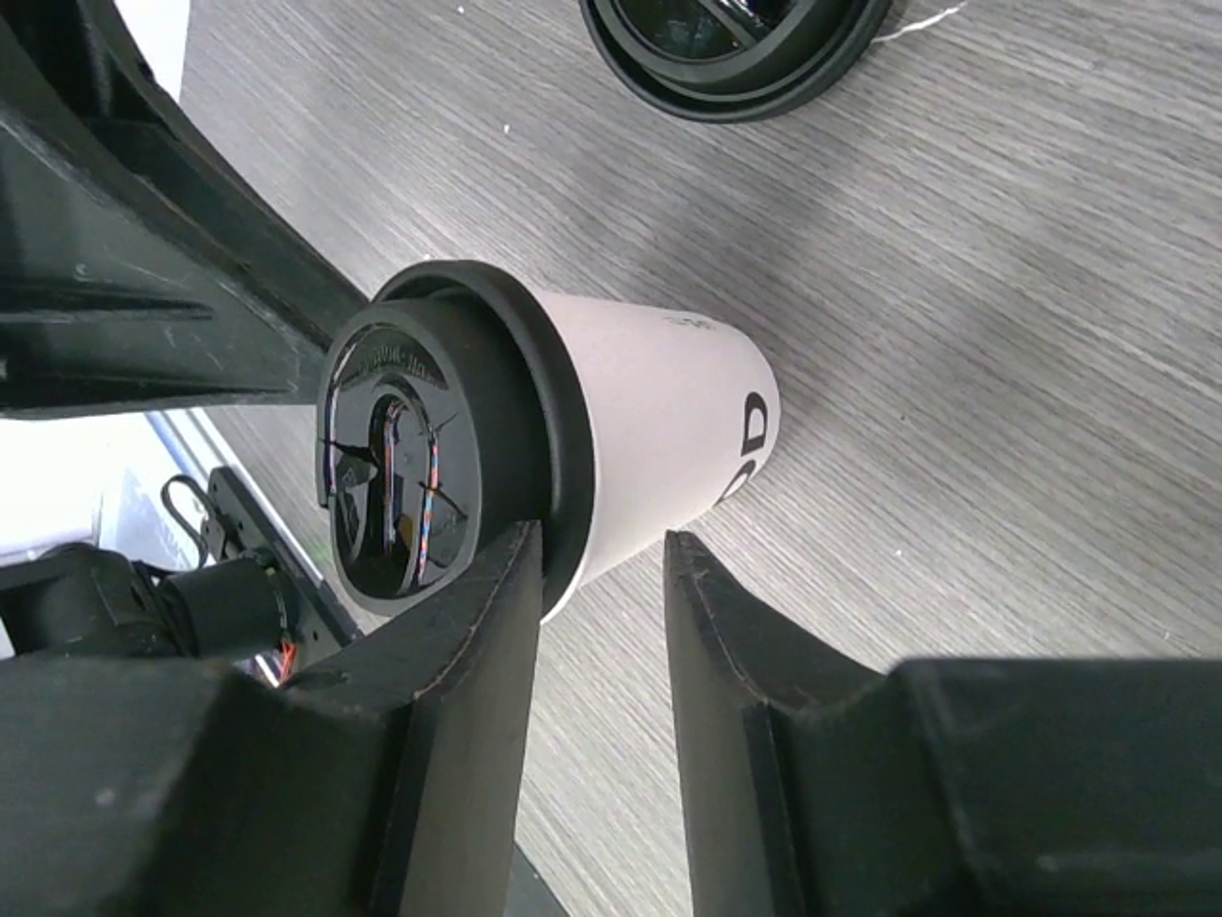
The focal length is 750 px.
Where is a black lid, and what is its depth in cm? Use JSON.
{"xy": [701, 58], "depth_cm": 19.9}
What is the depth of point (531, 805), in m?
0.357
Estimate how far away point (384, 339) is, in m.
0.162
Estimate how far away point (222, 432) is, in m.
0.510
